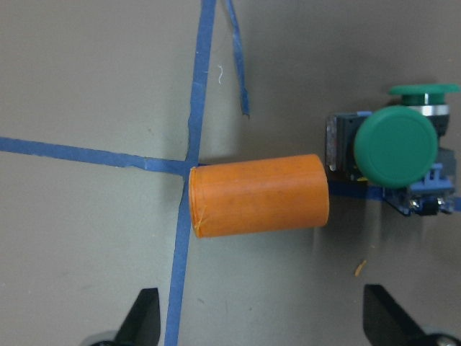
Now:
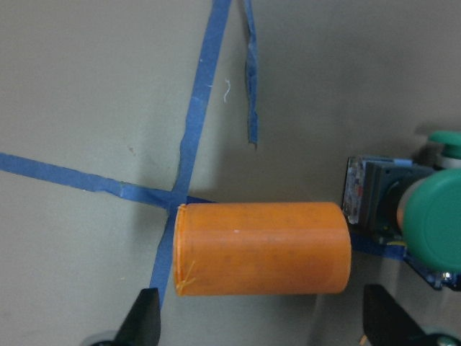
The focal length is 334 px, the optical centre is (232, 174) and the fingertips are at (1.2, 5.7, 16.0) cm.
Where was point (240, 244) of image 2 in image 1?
[240, 189]
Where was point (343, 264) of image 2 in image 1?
[323, 198]
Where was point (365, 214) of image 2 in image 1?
[339, 159]
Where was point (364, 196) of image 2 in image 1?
[337, 145]
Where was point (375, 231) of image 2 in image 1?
[347, 171]
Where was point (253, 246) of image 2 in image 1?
[250, 190]
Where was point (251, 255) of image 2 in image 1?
[249, 198]
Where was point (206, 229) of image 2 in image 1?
[212, 181]
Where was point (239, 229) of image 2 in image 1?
[238, 179]
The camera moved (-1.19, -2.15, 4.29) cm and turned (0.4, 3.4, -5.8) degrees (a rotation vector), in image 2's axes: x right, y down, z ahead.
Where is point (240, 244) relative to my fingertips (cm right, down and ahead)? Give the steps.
Match in image 1: (240, 189)
Lens distortion: small
Corrected for the turn = (240, 189) rotated by (-0.4, -3.4, 5.8) degrees = (219, 191)
Parallax in y = 191 − 244 = -53 px
Pixels from centre = 191 − 174 = 17 px
Depth = (focal length × move down − pixels from centre × move ahead) ÷ parallax = (334 × (-2.15) − 17 × 4.29) ÷ (-53) = (-718.1 − 72.93) ÷ (-53) = -791.03 ÷ (-53) = 14.9 cm
Right of the camera = (x − centre x) × depth ÷ focal length = (240 − 232) × 14.9 ÷ 334 = 0.4 cm
Down from the camera = (y − centre y) × depth ÷ focal length = (244 − 174) × 14.9 ÷ 334 = 3.1 cm
From the fingertips = (right, down, depth) − fingertips = (0.4, 3.1, 14.9) − (1.2, 5.7, 16.0) = (-0.8, -2.6, -1.1) cm
Would closing now pinch that exact spot? no
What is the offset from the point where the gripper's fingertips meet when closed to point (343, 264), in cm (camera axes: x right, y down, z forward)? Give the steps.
Match in image 1: (323, 198)
Lens distortion: small
Corrected for the turn = (323, 198) rotated by (-0.4, -3.4, 5.8) degrees = (299, 208)
Parallax in y = 208 − 264 = -56 px
Pixels from centre = 208 − 174 = 34 px
Depth = (focal length × move down − pixels from centre × move ahead) ÷ parallax = (334 × (-2.15) − 34 × 4.29) ÷ (-56) = (-718.1 − 145.86) ÷ (-56) = -863.96 ÷ (-56) = 15.4 cm
Right of the camera = (x − centre x) × depth ÷ focal length = (343 − 232) × 15.4 ÷ 334 = 5.1 cm
Down from the camera = (y − centre y) × depth ÷ focal length = (264 − 174) × 15.4 ÷ 334 = 4.1 cm
From the fingertips = (right, down, depth) − fingertips = (5.1, 4.1, 15.4) − (1.2, 5.7, 16.0) = (3.9, -1.6, -0.6) cm
Would closing now pinch that exact spot? maybe
